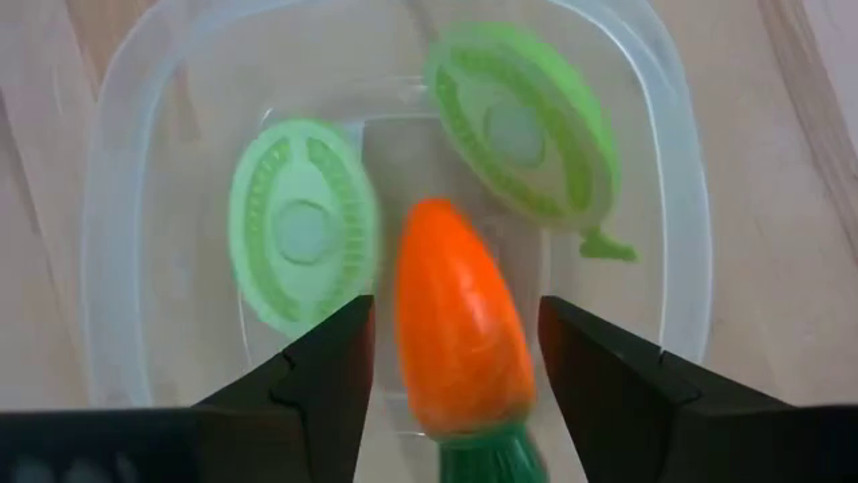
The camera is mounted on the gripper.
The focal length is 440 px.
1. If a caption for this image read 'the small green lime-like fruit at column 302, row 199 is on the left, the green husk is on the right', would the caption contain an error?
No
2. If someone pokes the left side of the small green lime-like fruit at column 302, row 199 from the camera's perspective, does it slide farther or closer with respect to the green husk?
Closer
